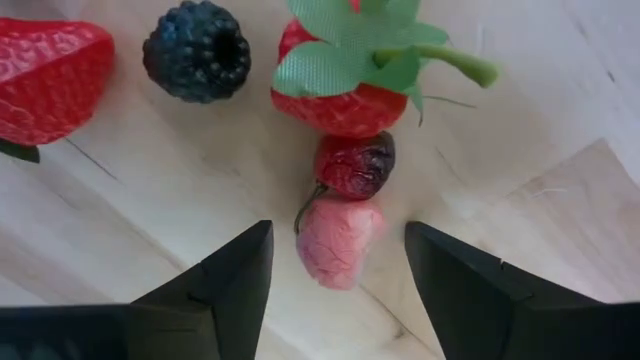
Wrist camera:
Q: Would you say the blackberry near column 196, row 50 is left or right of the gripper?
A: left
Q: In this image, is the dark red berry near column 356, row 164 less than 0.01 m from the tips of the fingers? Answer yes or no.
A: no
